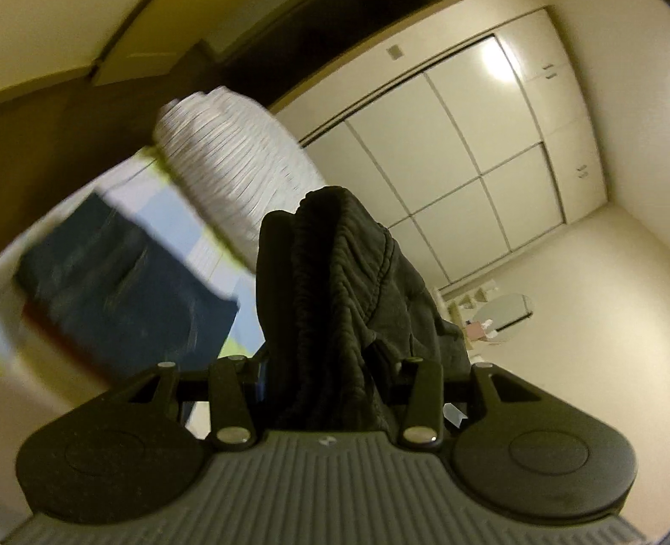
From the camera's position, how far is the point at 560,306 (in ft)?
6.670

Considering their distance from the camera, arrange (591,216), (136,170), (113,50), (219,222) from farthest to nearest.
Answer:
1. (591,216)
2. (113,50)
3. (219,222)
4. (136,170)

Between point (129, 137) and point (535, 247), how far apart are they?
3.250 meters

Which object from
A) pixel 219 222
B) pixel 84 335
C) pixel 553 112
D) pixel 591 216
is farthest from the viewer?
pixel 591 216

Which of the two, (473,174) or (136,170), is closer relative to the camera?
(136,170)

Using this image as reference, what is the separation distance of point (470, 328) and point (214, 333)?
7.556ft

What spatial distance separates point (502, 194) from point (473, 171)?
349 mm

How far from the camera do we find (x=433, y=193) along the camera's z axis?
2.306m

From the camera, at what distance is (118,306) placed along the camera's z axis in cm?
31.7

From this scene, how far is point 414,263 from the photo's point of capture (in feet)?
8.939

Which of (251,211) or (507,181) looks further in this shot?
(507,181)

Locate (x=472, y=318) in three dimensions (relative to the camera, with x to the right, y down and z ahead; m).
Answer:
(1.148, 0.386, 2.484)

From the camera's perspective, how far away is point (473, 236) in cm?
251.5

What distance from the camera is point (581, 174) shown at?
6.896 feet

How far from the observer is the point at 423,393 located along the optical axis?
0.078 meters

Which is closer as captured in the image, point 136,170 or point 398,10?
point 136,170

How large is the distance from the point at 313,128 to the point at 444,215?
1.206 meters

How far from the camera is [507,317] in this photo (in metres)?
2.298

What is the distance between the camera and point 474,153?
6.900ft

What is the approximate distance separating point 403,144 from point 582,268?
1827 mm

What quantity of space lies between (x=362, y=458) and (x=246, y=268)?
2.629 feet

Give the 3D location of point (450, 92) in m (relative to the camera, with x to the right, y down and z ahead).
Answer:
(0.805, -1.234, 1.842)

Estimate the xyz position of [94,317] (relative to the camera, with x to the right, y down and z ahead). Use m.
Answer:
(-0.271, 0.052, 0.283)
